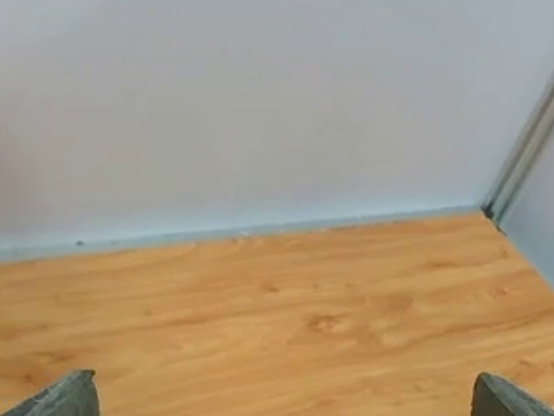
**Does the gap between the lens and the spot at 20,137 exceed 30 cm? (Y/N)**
Y

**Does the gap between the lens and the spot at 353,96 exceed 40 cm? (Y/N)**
Y

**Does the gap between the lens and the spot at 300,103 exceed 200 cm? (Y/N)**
N

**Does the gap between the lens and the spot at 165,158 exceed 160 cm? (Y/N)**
N

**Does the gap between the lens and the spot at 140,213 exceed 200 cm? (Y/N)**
N

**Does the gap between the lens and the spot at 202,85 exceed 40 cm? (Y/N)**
Y

